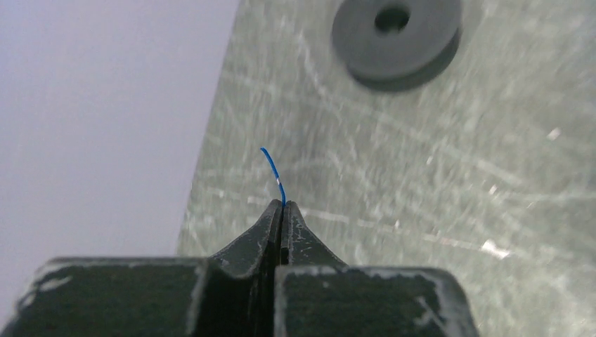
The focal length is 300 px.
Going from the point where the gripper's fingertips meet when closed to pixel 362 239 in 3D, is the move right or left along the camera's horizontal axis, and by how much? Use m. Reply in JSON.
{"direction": "right", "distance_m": 0.112}

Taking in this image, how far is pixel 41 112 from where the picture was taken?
44.1 centimetres

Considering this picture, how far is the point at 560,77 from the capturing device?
1.379ft

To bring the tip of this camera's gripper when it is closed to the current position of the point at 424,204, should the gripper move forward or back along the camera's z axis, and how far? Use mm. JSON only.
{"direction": "forward", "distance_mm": 315}

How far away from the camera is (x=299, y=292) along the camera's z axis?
32 millimetres

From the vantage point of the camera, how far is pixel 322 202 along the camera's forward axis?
53.8 centimetres

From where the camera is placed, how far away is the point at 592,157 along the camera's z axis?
1.272 feet

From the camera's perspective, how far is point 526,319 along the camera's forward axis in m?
0.384

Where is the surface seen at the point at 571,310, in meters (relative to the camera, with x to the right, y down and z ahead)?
(0.334, 0.171, 0.368)

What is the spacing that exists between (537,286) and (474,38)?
375 mm

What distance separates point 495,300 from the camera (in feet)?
1.316

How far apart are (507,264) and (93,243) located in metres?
0.651

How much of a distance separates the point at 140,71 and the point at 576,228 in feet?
2.357

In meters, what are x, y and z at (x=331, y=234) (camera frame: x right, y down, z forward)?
(0.058, 0.110, 0.519)

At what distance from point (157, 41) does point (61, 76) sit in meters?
0.187

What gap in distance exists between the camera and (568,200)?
38.9 cm

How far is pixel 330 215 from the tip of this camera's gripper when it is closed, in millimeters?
388

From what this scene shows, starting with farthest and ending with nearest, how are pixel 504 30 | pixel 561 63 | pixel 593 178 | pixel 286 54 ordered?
pixel 286 54, pixel 504 30, pixel 561 63, pixel 593 178

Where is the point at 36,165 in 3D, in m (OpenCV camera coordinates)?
(-0.385, -0.008, 0.444)

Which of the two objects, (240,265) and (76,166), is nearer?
(240,265)

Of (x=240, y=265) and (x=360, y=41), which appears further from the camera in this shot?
(x=360, y=41)

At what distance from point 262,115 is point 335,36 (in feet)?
0.705

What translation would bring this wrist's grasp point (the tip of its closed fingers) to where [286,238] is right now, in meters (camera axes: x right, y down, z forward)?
(0.003, 0.004, -0.052)

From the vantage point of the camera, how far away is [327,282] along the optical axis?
0.033m

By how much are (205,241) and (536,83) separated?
63.5 cm

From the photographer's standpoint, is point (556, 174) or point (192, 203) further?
point (192, 203)

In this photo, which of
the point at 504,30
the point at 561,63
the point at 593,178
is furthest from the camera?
the point at 504,30
